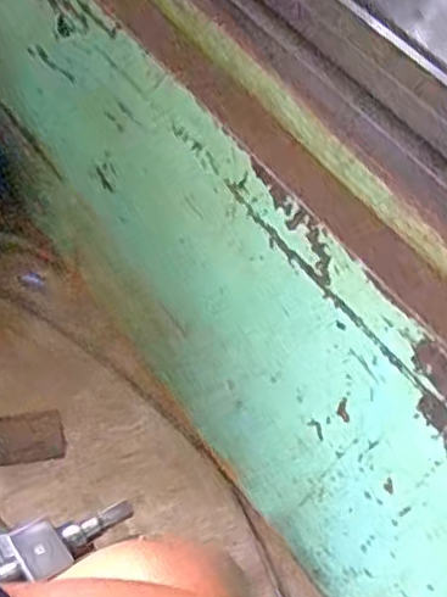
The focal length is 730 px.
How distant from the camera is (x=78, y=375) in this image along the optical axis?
3.357 feet

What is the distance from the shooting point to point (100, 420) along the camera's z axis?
3.212 ft

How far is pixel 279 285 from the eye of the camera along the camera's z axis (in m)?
0.648

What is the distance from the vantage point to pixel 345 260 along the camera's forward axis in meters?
0.565

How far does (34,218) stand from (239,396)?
0.485 m

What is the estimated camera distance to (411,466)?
0.606m

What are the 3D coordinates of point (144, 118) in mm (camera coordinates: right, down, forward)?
(-79, -172, 735)

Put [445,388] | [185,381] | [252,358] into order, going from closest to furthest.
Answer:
1. [445,388]
2. [252,358]
3. [185,381]

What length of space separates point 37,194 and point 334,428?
0.633 metres

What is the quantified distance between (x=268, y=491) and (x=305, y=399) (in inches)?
8.72

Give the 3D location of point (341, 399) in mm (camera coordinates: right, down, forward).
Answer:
(102, 90, 646)

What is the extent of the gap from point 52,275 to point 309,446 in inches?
21.33

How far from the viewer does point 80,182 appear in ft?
3.138

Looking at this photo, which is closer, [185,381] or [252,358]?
[252,358]

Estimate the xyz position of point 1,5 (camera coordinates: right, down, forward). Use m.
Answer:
(-0.262, -0.339, 0.883)

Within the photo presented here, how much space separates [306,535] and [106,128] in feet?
1.661

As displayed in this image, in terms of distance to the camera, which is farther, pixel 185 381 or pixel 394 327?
pixel 185 381

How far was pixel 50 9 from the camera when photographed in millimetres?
793

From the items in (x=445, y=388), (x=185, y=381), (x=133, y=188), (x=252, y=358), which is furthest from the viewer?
(x=185, y=381)

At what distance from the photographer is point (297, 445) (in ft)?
2.486

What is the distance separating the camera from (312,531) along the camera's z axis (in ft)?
2.654

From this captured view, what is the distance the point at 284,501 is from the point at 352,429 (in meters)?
0.235
